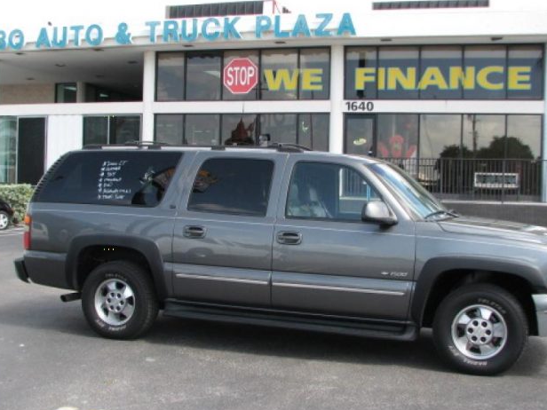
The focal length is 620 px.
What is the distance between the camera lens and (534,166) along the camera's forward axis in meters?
16.0

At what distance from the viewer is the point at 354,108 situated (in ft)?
64.5

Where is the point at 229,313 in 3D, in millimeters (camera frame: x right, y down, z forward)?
(-417, 1032, 5843)

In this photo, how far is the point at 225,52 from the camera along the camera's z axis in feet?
68.9

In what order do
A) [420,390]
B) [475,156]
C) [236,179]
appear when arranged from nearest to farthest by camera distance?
[420,390] → [236,179] → [475,156]

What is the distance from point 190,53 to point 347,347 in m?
17.1

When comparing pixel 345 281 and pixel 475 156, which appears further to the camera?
pixel 475 156

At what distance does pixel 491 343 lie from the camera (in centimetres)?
516

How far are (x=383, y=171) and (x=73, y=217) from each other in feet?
10.3

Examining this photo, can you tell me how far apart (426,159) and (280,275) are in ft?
41.7

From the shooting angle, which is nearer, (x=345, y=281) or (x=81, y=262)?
(x=345, y=281)

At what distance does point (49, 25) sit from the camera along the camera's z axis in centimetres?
2153

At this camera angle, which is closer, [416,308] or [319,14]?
[416,308]

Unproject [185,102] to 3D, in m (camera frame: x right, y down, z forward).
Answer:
(-3.04, -3.53, 21.24)

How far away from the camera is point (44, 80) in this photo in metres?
28.8

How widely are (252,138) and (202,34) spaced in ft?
12.3

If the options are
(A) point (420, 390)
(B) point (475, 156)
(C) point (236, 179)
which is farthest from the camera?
(B) point (475, 156)

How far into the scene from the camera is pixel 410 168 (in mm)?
17730

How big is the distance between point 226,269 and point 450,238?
6.67ft

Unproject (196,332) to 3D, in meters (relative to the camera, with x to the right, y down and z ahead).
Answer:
(-0.83, 1.37, 6.64)

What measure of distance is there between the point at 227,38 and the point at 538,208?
10762mm

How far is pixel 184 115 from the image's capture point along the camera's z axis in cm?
2129

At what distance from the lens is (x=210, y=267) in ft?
19.0
